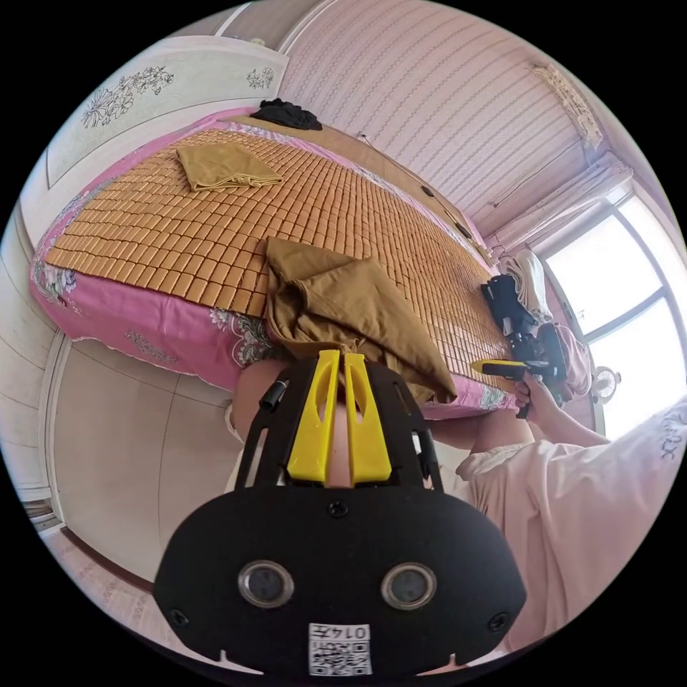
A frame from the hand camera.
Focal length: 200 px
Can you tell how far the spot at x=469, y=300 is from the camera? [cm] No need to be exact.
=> Roughly 72 centimeters from the viewpoint.
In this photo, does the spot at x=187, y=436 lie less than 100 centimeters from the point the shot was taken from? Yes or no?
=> yes
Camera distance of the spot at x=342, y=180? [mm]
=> 615 millimeters.
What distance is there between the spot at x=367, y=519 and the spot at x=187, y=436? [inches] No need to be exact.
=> Approximately 32 inches.
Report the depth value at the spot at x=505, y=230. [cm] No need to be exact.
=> The depth is 164 centimeters.
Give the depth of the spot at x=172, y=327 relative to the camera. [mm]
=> The depth is 239 millimeters.
